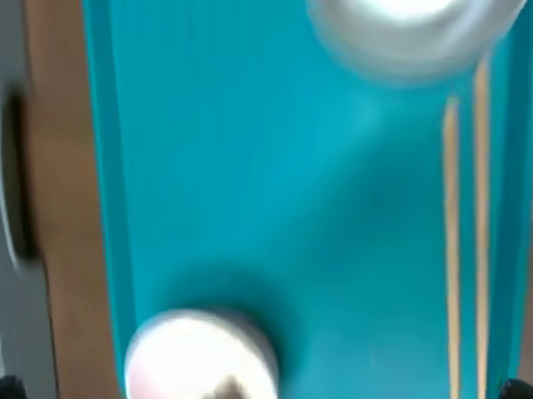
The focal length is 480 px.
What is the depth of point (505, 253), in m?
0.308
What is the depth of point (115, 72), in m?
0.371
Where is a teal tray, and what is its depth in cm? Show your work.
Position in the image: (268, 155)
Edges: (104, 224), (473, 207)
Size in the image = sqrt((473 - 104)^2 + (224 - 207)^2) = 369 px
Actual size: about 27.5 cm
Distance from the camera = focal length * actual size / size in the image = 480 * 27.5 / 369 = 35.8 cm
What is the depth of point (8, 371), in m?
0.396
